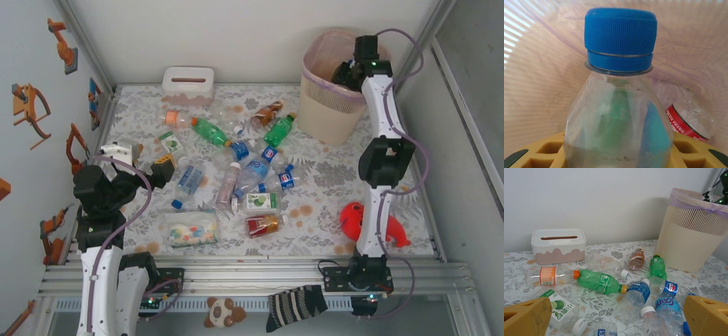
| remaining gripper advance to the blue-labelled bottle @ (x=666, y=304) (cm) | 22 |
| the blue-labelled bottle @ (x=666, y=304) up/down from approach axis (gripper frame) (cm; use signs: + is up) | -23 |
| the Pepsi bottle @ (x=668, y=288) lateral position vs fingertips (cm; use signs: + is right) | 17 |
